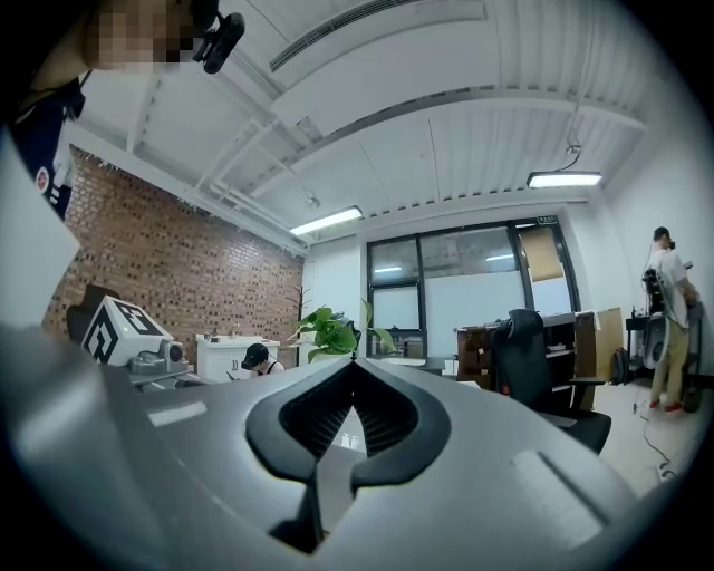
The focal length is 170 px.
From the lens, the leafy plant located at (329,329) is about 0.36 metres away.
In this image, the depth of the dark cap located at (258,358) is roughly 1.12 metres.
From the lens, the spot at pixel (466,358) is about 1.13 metres away.
